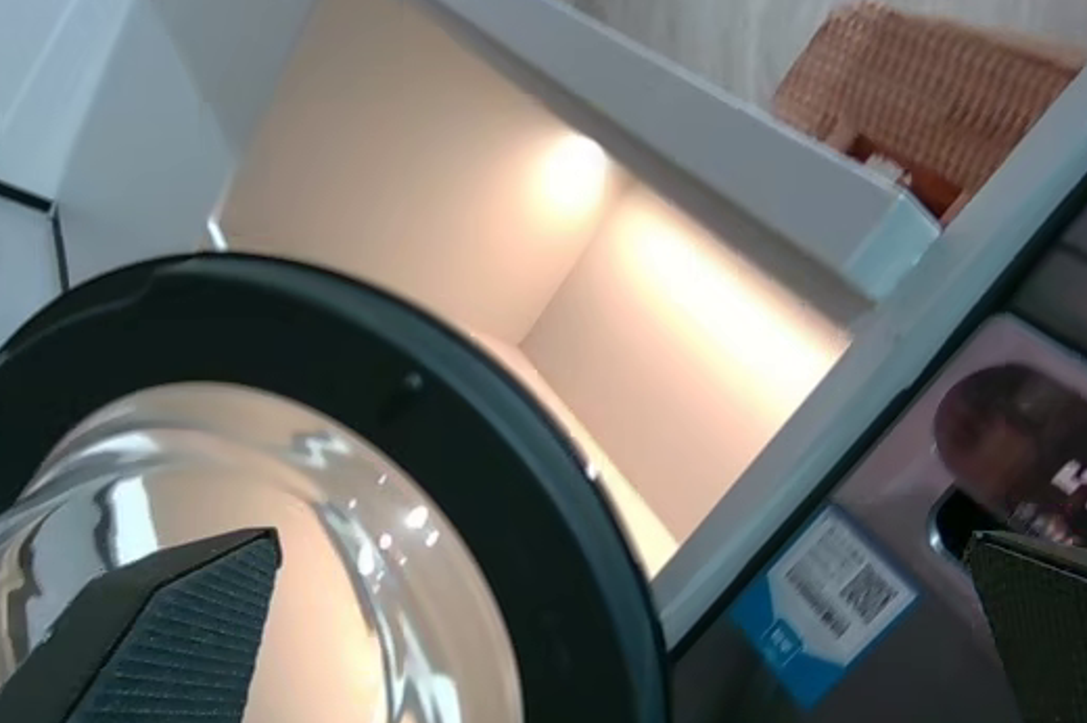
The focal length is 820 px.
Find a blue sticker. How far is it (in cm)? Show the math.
Position in the image: (822, 604)
Edge pixels: (766, 661), (875, 549)
Size in the image = sqrt((875 - 766)**2 + (661 - 549)**2) = 156 px
True size ~ 7.2 cm
Distance = focal length * true size / size in the image = 820 * 7.2 / 156 = 37.8 cm
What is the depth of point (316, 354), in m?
0.346
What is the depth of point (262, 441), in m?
0.354
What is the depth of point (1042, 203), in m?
0.334
